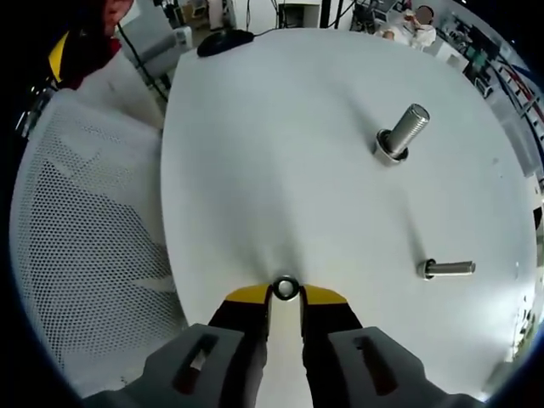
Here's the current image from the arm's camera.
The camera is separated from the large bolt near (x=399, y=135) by 112 mm.
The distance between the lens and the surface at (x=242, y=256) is 129 mm.
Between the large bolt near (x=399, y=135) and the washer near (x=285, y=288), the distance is 148 mm.
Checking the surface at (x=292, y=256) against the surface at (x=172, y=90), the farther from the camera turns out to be the surface at (x=172, y=90).
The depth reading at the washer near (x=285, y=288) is 120 mm.
